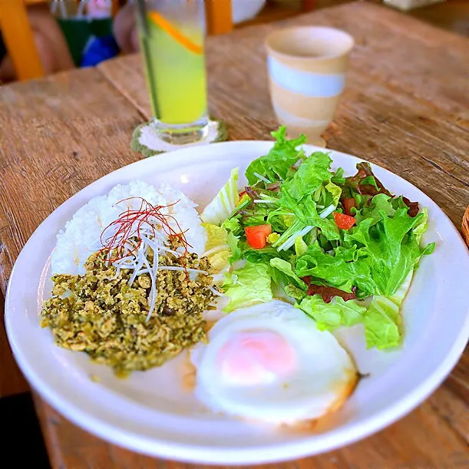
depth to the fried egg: 43.7 cm
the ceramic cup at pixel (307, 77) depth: 58.0 cm
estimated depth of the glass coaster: 63.7 cm
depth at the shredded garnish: 50.0 cm
